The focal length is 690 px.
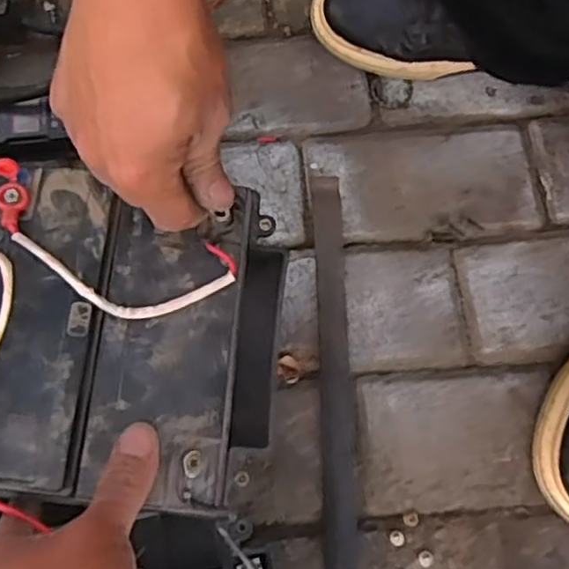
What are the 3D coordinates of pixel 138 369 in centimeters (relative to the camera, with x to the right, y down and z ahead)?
(-7.9, 4.2, 38.2)

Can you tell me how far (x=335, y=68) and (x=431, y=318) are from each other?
0.763 feet

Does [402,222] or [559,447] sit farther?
[402,222]

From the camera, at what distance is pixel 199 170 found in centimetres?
34.8

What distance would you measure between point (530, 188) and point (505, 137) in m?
0.050

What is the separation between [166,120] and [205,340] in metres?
0.137

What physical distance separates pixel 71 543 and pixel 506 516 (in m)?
0.359

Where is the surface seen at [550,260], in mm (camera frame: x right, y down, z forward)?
(217, -25, 591)

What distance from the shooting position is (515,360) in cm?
57.8

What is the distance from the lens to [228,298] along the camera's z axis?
1.283ft

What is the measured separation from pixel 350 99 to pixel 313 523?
34.1cm

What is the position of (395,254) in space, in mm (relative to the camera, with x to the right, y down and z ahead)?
(90, -29, 583)

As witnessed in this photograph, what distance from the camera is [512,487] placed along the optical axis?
56.0 cm

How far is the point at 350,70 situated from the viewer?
0.604 m

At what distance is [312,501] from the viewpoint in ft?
1.795

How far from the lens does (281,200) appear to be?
0.585 meters

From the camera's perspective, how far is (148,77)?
28.9cm

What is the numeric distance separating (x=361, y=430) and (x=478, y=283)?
0.151 m

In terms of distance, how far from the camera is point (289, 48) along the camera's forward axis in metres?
0.609
